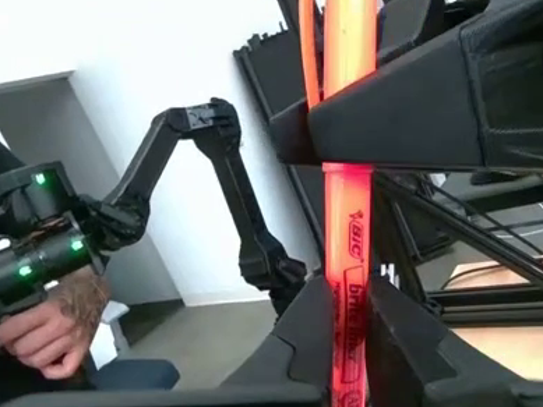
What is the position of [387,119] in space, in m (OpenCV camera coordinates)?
(0.026, -0.019, 0.101)

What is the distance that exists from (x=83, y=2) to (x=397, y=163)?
154.48 inches

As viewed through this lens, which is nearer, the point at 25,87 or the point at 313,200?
the point at 313,200

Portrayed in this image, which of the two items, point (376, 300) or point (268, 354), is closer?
point (268, 354)

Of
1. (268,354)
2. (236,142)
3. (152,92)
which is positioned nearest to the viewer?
(268,354)

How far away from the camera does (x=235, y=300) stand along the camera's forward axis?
3.619 meters

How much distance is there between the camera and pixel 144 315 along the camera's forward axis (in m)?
4.301

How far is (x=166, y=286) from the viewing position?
3992 mm

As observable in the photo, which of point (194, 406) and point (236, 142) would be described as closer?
point (194, 406)

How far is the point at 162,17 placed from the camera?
3.272 meters

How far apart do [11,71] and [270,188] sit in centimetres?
204.1

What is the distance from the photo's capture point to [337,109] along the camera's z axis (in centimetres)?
10.3

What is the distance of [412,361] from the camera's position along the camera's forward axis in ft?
0.206

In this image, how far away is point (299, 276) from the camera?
758mm

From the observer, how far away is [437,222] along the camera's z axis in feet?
1.802

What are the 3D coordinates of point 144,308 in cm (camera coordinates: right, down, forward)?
(-122.5, 102.8, 446.8)

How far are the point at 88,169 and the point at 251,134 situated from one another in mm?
1420

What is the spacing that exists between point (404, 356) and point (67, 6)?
405.2cm

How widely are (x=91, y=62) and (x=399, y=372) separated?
3939 millimetres

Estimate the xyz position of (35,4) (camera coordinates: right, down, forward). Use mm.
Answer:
(-1781, -1507, 3604)

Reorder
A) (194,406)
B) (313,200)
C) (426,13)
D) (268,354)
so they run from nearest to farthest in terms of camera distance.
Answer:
(194,406)
(268,354)
(426,13)
(313,200)

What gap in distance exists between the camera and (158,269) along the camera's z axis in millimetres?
3974

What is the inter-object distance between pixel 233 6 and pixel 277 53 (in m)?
0.420
